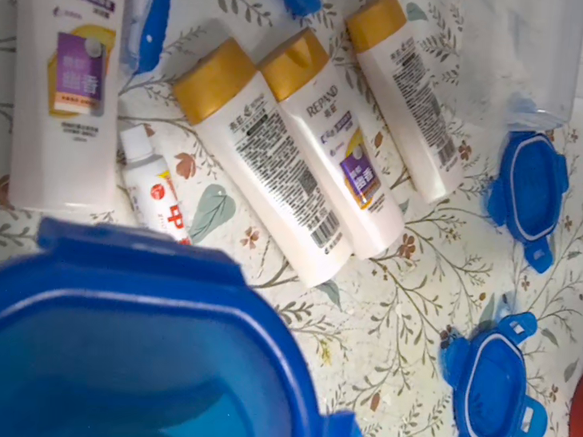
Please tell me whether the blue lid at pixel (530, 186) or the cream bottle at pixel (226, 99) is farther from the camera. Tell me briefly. The blue lid is the more distant one.
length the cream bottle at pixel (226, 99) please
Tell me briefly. close to 11.6 centimetres
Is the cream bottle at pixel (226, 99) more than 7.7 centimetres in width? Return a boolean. False
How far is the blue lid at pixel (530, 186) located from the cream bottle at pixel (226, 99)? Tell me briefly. roughly 30.7 centimetres
